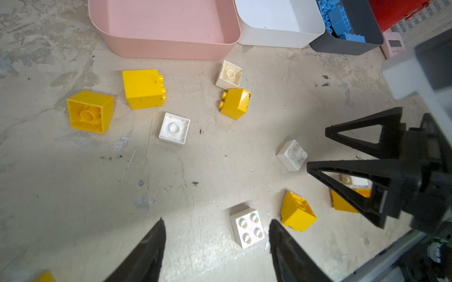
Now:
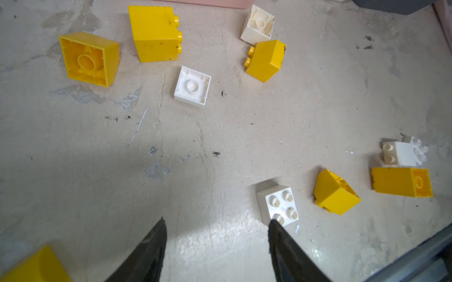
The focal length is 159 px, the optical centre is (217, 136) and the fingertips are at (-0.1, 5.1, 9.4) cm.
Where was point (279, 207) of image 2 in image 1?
[247, 228]
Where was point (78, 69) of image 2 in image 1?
[79, 119]
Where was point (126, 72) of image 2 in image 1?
[119, 118]
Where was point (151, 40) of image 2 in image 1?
[139, 96]
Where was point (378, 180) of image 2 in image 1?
[336, 199]
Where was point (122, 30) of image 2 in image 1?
[117, 84]
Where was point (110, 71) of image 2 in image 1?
[106, 121]
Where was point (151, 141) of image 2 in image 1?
[140, 175]
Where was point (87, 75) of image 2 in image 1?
[87, 123]
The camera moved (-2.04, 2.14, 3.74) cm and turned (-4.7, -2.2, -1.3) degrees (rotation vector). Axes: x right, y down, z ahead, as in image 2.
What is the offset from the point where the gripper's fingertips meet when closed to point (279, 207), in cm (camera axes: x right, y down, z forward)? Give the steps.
Same point in image 1: (247, 228)
Lens distortion: small
Corrected for the turn = (247, 228) rotated by (4.7, 2.2, 1.3) degrees = (250, 213)
Shift in x = 250 - 279 = -29 px
Pixels from centre = 250 - 217 = 33 px
Depth = (focal length × move right - pixels from centre × move ahead) / shift = (159 × (-2.04) - 33 × 3.74) / (-29) = (-324.36 - 123.42) / (-29) = -447.78 / (-29) = 15.4 cm
Right of the camera ≈ 6.0 cm
Down from the camera ≈ 6.5 cm
From the fingertips = (right, down, depth) - fingertips = (6.0, 6.5, 15.4) - (-0.1, 5.1, 9.4) = (6.1, 1.4, 6.0) cm
Would the fingertips close on that exact spot? no
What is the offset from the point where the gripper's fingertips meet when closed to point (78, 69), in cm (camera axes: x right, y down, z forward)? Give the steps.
Same point in image 1: (79, 119)
Lens distortion: small
Corrected for the turn = (79, 119) rotated by (4.7, 2.2, 1.3) degrees = (88, 103)
Shift in y = 103 - 69 = 34 px
Pixels from centre = 103 - 136 = -33 px
Depth = (focal length × move down - pixels from centre × move ahead) / shift = (159 × 2.14 - (-33) × 3.74) / 34 = (340.26 - (-123.42)) / 34 = 463.68 / 34 = 13.6 cm
Right of the camera ≈ -11.9 cm
Down from the camera ≈ -5.3 cm
From the fingertips = (right, down, depth) - fingertips = (-11.9, -5.3, 13.6) - (-0.1, 5.1, 9.4) = (-11.8, -10.4, 4.2) cm
Would the fingertips close on that exact spot? no
